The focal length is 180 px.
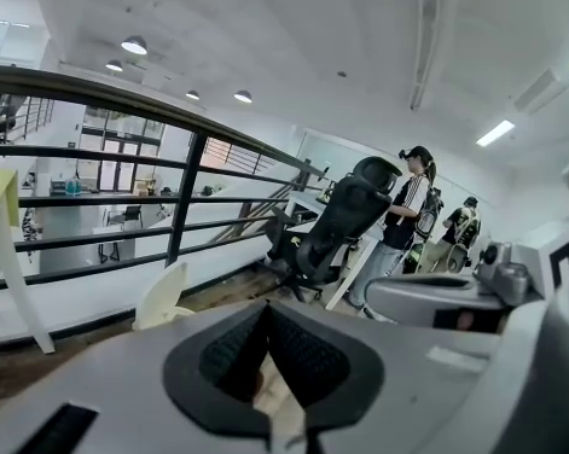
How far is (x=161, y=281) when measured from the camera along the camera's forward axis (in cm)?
35.8

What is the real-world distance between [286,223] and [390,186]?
0.632 meters

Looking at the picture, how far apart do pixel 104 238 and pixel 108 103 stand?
53.4 cm

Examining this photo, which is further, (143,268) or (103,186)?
(103,186)

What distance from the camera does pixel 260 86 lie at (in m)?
4.645

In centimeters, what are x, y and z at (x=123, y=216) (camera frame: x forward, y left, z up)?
(409.8, 462.7, 20.3)

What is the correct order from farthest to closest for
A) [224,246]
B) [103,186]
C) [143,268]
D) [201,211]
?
[103,186] > [201,211] > [224,246] > [143,268]

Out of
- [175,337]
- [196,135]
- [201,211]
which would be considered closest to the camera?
[175,337]

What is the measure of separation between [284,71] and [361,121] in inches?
98.22

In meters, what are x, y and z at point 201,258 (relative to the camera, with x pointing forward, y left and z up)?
(1.248, 0.605, -0.245)

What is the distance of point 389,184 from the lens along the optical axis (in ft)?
3.011

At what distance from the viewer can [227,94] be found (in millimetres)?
4987

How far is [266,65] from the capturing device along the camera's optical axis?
3825 mm

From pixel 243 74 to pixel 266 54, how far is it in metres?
1.317

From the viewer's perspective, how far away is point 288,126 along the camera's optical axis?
15.688ft

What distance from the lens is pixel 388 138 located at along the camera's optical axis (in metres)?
3.898

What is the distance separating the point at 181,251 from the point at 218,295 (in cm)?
38.6

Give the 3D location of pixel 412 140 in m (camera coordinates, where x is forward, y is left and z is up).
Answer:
(3.676, -3.110, 1.960)

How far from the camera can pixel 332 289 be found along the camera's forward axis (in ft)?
5.975

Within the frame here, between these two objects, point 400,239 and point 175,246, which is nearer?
point 175,246

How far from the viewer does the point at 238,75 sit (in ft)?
14.315

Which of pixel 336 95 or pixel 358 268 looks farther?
pixel 336 95

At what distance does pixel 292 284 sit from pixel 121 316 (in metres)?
1.122
